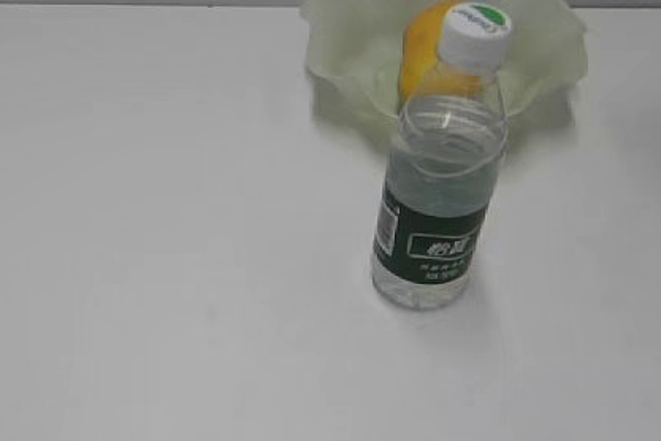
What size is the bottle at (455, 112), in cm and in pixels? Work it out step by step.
True size ≈ 16.7 cm
Edge pixels: (407, 307), (483, 5)
Apparent size = √((483 - 407)² + (307 - 5)²) = 311 px
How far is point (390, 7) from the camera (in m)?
0.636
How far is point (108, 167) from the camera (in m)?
0.536
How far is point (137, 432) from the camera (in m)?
0.395
